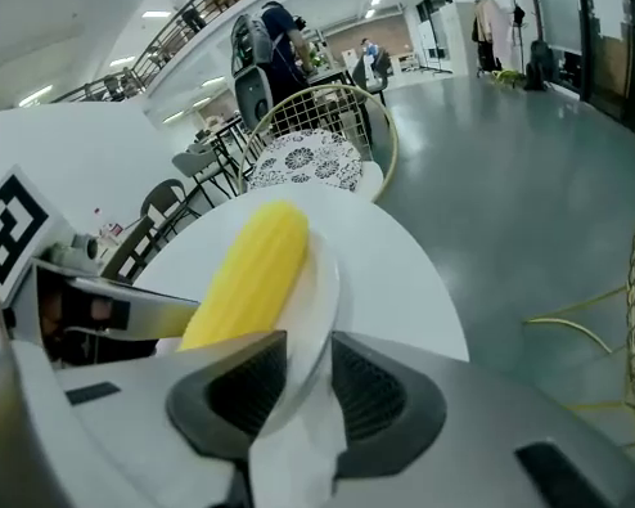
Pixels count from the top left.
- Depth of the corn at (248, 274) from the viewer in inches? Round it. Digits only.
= 5
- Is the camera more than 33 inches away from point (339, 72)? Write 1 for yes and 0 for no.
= 1
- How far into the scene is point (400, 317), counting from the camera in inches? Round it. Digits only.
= 4
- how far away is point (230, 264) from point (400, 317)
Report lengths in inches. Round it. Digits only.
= 5
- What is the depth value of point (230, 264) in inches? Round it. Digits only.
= 5
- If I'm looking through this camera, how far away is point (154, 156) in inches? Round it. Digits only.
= 87
